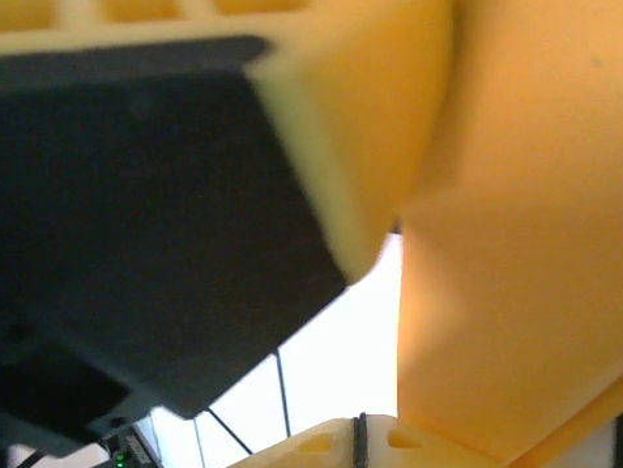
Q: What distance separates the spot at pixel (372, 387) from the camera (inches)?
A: 4.4
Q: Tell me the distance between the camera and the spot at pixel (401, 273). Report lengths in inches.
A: 3.7
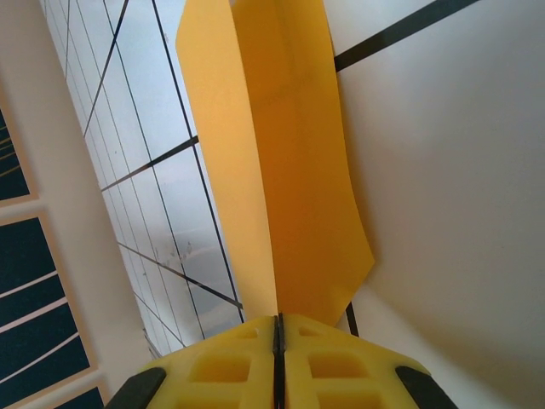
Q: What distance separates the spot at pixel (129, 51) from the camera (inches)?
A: 9.4
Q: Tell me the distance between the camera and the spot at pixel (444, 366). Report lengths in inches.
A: 3.5
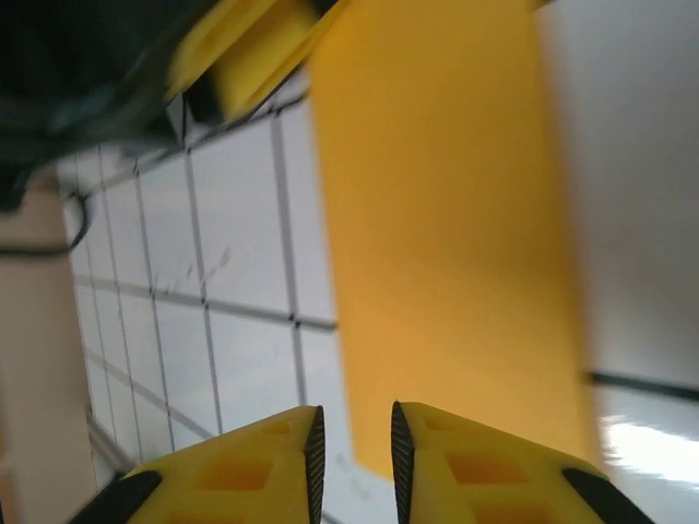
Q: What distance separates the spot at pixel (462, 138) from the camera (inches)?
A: 5.2
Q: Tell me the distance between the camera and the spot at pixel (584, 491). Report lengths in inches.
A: 2.3
